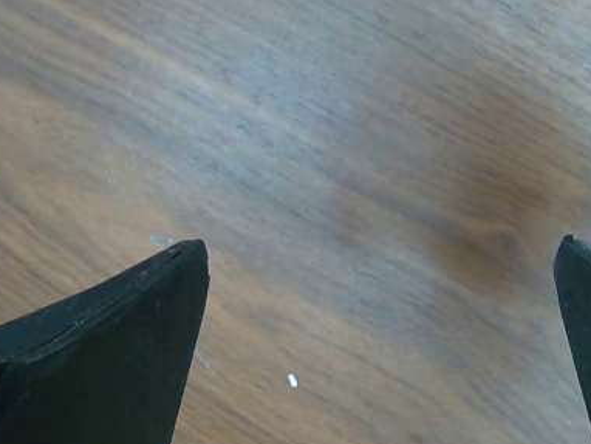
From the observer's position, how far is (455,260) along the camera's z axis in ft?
0.692

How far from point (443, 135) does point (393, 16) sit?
0.044 meters

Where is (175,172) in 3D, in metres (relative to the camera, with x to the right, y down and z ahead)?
(-0.045, -0.019, 0.240)

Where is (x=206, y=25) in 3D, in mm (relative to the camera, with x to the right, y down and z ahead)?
(-32, -71, 222)

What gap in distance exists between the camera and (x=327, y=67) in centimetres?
21.1

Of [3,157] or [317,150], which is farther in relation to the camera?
[3,157]

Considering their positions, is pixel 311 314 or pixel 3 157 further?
pixel 3 157

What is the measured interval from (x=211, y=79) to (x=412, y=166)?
80 mm

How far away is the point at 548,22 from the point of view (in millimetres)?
183

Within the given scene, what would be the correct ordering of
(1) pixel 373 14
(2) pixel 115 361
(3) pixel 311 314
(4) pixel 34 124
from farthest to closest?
(4) pixel 34 124
(3) pixel 311 314
(1) pixel 373 14
(2) pixel 115 361

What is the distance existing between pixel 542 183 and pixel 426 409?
95 mm

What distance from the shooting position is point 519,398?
0.704 ft

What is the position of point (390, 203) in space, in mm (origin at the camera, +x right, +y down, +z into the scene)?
(34, -7, 214)

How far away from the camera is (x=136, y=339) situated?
115 millimetres

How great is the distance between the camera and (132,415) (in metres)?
0.114

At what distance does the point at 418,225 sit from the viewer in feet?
0.697

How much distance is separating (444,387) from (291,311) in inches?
2.51

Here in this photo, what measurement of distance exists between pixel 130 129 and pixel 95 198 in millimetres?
33

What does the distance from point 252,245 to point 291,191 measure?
0.027 metres

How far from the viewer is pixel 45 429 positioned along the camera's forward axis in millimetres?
87

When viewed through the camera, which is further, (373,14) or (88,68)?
(88,68)

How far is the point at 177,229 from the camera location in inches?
9.66

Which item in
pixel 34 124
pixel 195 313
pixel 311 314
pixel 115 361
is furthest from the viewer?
pixel 34 124
